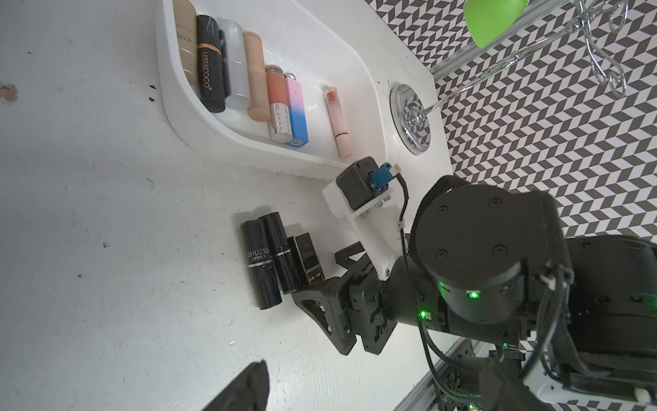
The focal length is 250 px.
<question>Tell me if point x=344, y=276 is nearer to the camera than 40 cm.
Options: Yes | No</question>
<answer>Yes</answer>
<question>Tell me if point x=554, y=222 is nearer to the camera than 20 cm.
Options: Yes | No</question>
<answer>Yes</answer>
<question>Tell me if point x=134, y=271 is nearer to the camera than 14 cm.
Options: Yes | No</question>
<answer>No</answer>
